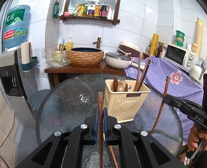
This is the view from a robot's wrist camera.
Q: Note to self: check how much farther the spot at (45, 48) is from the camera than the cream holder @ (124, 105). Give it in metres. Answer in JSON.
A: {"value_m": 0.360}
Q: Which of the spot at (69, 112) and the spot at (145, 94) is the camera farther from? Answer in JSON.
A: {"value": "spot at (69, 112)"}
Q: Depth order question: does the spot at (168, 66) come after the spot at (134, 121) going away from the camera? Answer in JSON.
A: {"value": true}
Q: From where the camera stands, is the spot at (133, 127) or the spot at (75, 101) closer? Answer in JSON.
A: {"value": "spot at (133, 127)"}
Q: Distance between the spot at (145, 94) and the cream holder @ (124, 105) please
Give it in metres. Answer in JSON.
A: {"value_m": 0.080}
